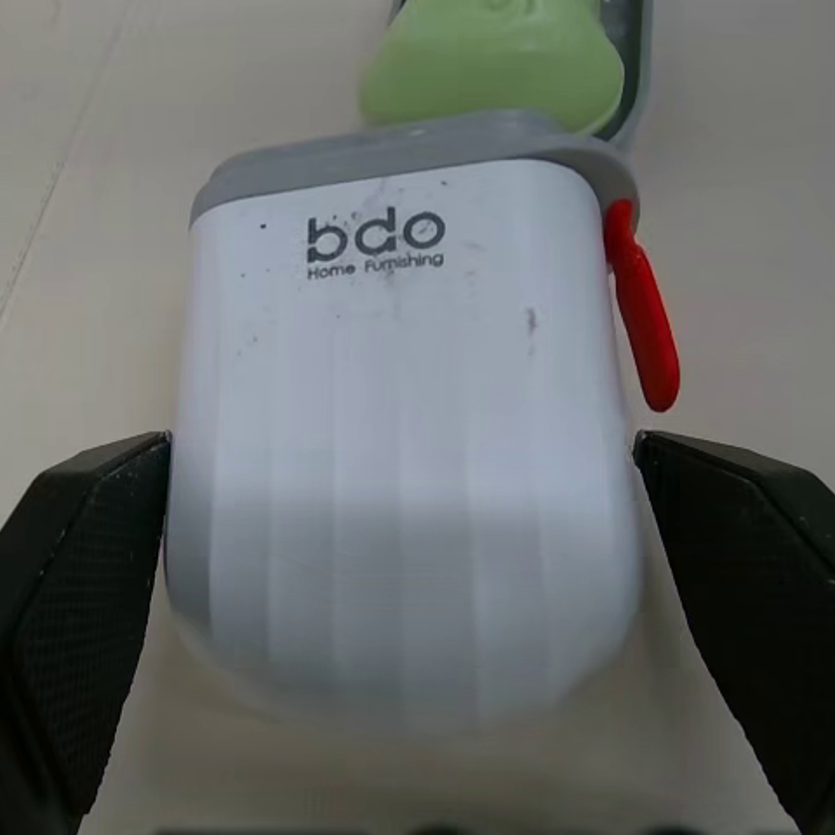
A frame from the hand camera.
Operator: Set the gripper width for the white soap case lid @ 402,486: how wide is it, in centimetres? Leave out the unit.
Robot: 5.9
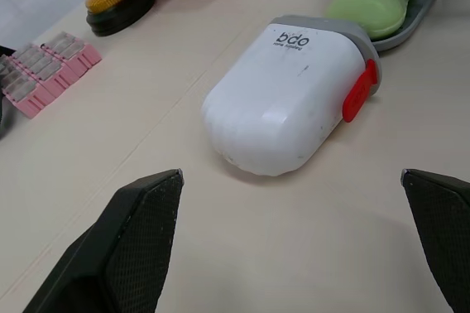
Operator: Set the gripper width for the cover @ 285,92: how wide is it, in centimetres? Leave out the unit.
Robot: 9.0
